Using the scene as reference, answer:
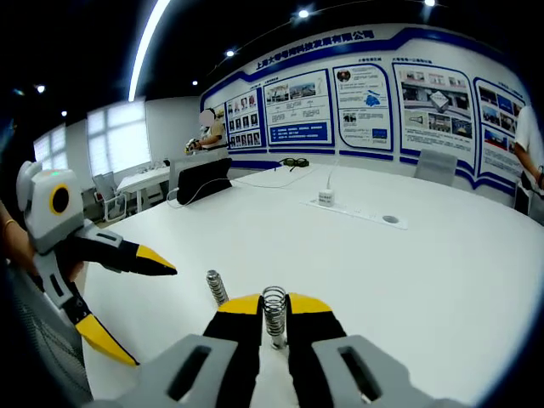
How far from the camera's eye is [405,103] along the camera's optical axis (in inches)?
49.61

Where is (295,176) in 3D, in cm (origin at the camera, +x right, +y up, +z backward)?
(9.2, 15.4, -80.1)

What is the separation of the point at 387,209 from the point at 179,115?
502.0 centimetres

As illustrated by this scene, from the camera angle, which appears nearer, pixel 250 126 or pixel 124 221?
pixel 124 221

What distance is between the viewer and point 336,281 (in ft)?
0.697

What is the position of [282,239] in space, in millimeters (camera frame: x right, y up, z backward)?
(14, -53, -325)

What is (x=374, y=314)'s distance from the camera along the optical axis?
0.153m

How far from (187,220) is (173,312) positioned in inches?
12.02

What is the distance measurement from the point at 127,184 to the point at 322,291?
229.2 cm

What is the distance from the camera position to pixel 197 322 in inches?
6.41

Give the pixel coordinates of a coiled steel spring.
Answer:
[274,308]

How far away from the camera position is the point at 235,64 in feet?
8.598

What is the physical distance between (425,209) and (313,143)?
2138 millimetres

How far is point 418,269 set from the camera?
7.67 inches

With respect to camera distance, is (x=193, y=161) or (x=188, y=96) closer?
(x=193, y=161)

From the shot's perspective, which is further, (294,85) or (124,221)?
(294,85)

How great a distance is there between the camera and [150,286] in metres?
0.210

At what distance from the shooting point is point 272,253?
28.6 centimetres
